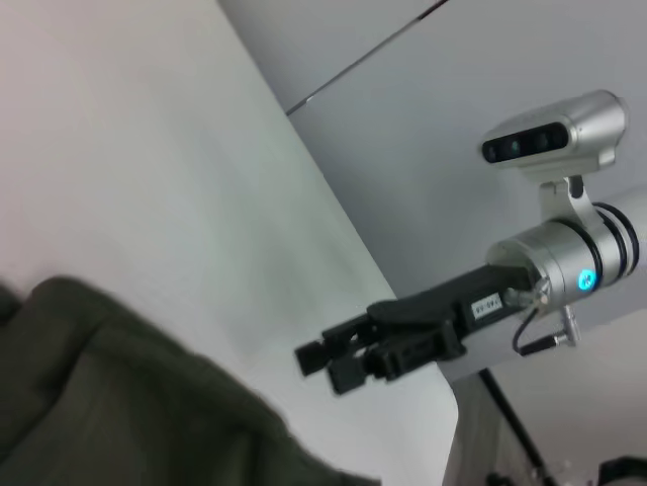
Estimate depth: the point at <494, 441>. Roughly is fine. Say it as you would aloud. two thousand two hundred six millimetres
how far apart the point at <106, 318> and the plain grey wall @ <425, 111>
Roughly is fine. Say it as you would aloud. four hundred thirty-one millimetres
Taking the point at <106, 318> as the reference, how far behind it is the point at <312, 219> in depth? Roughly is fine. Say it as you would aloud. two hundred eighty-three millimetres
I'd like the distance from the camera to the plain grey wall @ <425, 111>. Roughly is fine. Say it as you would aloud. six hundred fifty-three millimetres
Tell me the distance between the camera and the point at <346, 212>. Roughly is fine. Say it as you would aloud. seven hundred twenty-one millimetres
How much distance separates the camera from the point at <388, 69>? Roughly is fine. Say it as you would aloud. six hundred fifty millimetres
